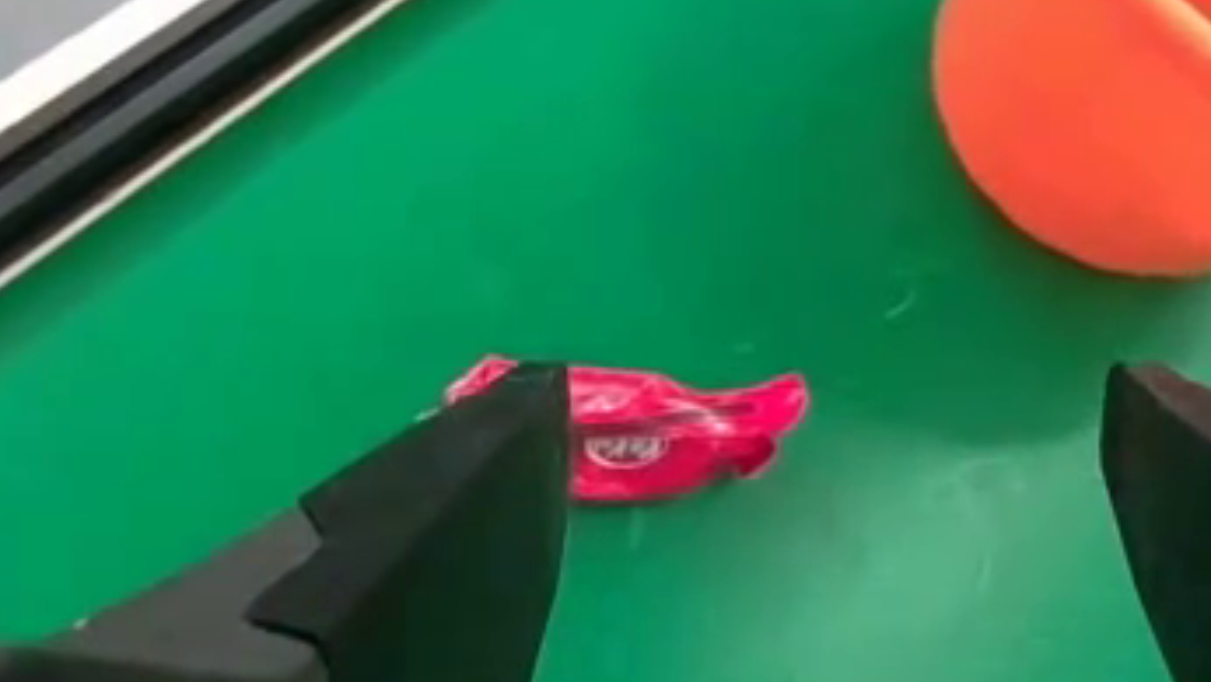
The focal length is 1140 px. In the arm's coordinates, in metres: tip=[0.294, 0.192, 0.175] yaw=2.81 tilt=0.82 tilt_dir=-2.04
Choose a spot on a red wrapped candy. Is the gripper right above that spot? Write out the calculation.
Red wrapped candy: at (638, 424)
Spot straight below the gripper: (684, 636)
Offset right in the picture ≈ -0.015 m
Offset up in the picture ≈ 0.046 m
Picture right, in the arm's axes = (cos(yaw), sin(yaw)) = (cos(2.81), sin(2.81)) = (-0.946, 0.326)
Picture up, in the arm's axes = (-sin(yaw), cos(yaw)) = (-0.326, -0.946)
Move = offset right × picture right + offset up × picture up = -0.015 × (-0.946, 0.326) + 0.046 × (-0.326, -0.946) = (-0.001, -0.048) m
Goal = tip + move = (0.294, 0.192) + (-0.001, -0.048) = (0.293, 0.144) m
Length of the move = √((-0.001)² + (-0.048)²) = 0.048 m
Lined up (within 0.02 m)? 0.048 ≥ 0.02, so no
